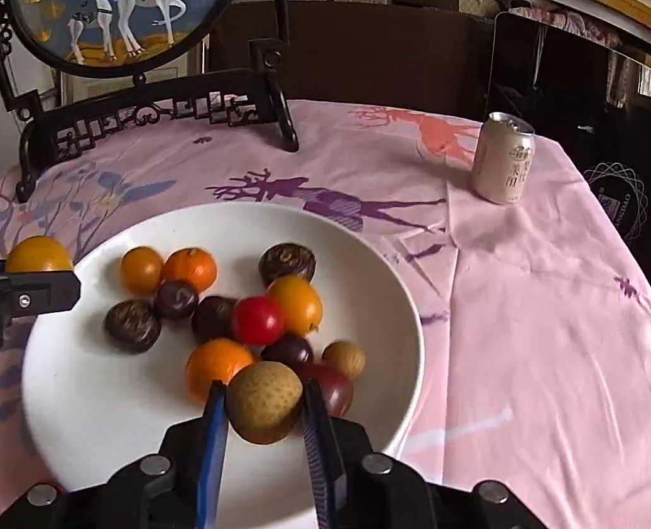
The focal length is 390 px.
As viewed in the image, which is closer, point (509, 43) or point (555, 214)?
point (555, 214)

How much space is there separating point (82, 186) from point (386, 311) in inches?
15.65

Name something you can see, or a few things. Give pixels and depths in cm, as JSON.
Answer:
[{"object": "framed deer screen", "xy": [141, 27], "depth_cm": 38.0}, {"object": "white plate", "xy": [97, 423], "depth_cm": 19.1}, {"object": "drink can", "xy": [504, 159], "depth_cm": 36.6}, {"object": "small brown pear-like fruit", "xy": [264, 403], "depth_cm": 10.4}]

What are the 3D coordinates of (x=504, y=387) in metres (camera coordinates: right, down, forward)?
(0.123, 0.079, 0.231)

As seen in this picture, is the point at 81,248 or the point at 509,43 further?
the point at 509,43

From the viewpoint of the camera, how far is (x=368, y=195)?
0.388 meters

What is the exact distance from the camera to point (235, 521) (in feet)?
0.481

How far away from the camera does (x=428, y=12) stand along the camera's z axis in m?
0.882

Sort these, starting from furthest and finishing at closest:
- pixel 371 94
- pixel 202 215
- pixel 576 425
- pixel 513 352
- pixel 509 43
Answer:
pixel 371 94
pixel 509 43
pixel 202 215
pixel 513 352
pixel 576 425

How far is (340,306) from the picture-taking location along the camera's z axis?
0.269 meters

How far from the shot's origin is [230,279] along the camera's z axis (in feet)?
0.935

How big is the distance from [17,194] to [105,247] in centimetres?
27.9

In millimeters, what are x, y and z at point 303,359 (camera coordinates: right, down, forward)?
(-12, 53, 213)

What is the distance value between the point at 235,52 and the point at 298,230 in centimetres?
104.6

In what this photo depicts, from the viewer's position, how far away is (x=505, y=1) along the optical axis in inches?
35.43

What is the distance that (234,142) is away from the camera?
18.92 inches

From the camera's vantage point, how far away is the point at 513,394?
227mm

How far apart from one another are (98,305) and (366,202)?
0.259m
